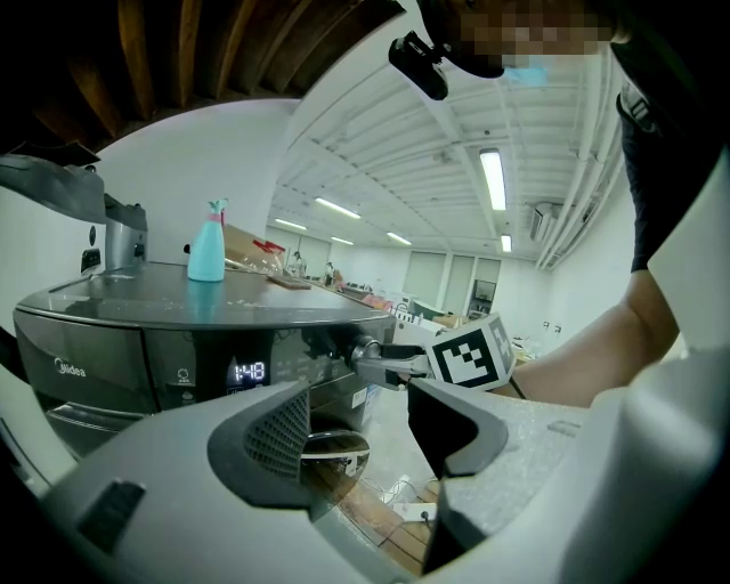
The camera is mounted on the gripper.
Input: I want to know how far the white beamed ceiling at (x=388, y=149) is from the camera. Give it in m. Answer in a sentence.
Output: The range from the camera to the white beamed ceiling at (x=388, y=149) is 1.96m.
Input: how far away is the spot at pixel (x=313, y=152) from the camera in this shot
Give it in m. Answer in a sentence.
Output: Along the camera's viewing axis, the spot at pixel (x=313, y=152) is 2.09m out.
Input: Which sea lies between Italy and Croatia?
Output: The Adriatic Sea
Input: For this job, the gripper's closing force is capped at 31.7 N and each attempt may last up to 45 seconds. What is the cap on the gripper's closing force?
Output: The closing force is capped at 31.7 N.
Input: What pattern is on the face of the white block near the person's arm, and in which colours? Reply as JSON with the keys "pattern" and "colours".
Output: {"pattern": "square fiducial marker", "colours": ["black", "white"]}
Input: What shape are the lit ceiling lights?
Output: Long, thin rectangles
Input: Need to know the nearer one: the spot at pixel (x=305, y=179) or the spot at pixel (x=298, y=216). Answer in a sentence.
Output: Weighing the spot at pixel (x=305, y=179) against the spot at pixel (x=298, y=216) for camera distance, the nearer is the spot at pixel (x=305, y=179).
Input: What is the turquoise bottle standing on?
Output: The dark Midea appliance
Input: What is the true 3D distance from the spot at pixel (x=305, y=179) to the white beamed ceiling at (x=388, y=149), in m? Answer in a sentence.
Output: Going straight from the spot at pixel (x=305, y=179) to the white beamed ceiling at (x=388, y=149) covers 2.08m.
